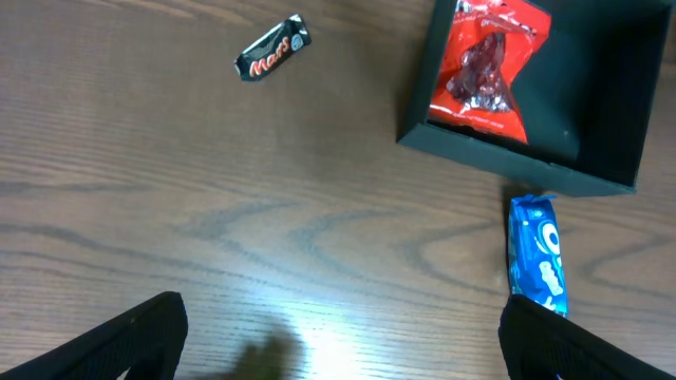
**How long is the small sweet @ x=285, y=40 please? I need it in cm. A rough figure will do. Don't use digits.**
eight centimetres

